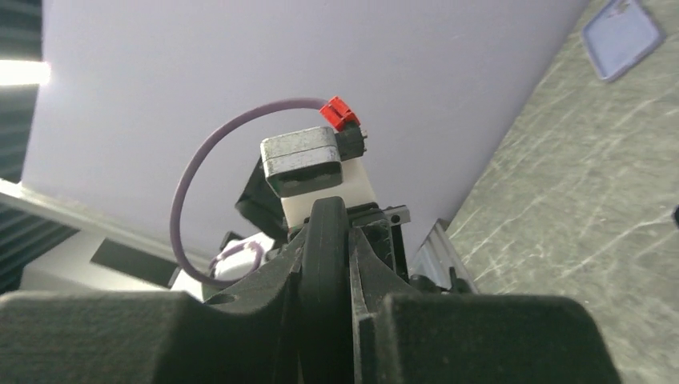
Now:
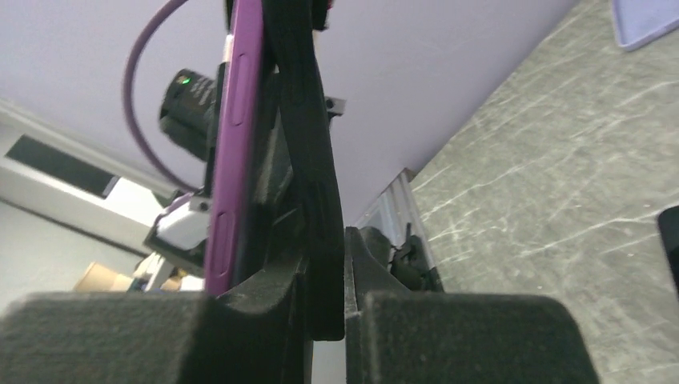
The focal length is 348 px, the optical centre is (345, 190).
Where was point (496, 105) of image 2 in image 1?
[509, 147]
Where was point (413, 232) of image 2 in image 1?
[458, 276]
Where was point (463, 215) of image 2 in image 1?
[501, 250]
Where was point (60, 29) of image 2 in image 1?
[137, 149]
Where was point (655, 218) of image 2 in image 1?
[672, 216]
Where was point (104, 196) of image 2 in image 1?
[169, 286]
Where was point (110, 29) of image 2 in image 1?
[174, 142]
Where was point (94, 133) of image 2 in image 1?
[162, 229]
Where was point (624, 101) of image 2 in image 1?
[618, 122]
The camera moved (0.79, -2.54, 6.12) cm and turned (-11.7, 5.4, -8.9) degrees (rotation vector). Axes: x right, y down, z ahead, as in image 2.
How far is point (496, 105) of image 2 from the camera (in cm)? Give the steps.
Match in image 1: (509, 147)
Lens distortion: small
With the camera's turn undone = (509, 147) rotated by (11.7, -5.4, 8.9) degrees = (486, 99)
Shift in x = 486 − 496 = -10 px
Pixels from centre = 486 − 345 = 141 px
Depth = (focal length × move right − pixels from centre × move ahead) / shift = (348 × 0.79 − 141 × 6.12) / (-10) = (274.92 − 862.92) / (-10) = -588 / (-10) = 58.8 cm
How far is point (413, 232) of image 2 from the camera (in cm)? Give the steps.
Match in image 1: (458, 276)
Lens distortion: small
With the camera's turn undone = (458, 276) rotated by (11.7, -5.4, 8.9) degrees = (411, 215)
Shift in y = 215 − 232 = -17 px
Pixels from centre = 215 − 190 = 25 px
Depth = (focal length × move down − pixels from centre × move ahead) / shift = (348 × (-2.54) − 25 × 6.12) / (-17) = (-883.92 − 153) / (-17) = -1036.92 / (-17) = 61.0 cm
